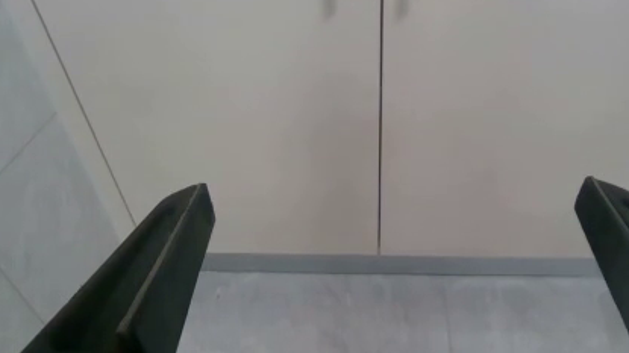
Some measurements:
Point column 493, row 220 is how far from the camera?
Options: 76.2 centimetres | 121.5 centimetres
76.2 centimetres
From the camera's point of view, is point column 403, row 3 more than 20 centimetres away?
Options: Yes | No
Yes
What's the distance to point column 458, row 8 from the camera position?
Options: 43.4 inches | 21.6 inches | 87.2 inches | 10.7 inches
21.6 inches
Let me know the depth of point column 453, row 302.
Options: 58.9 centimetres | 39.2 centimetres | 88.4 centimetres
88.4 centimetres
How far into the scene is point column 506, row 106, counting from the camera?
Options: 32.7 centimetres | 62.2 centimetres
62.2 centimetres
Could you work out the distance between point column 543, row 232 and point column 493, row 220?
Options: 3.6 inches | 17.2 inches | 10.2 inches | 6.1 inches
3.6 inches
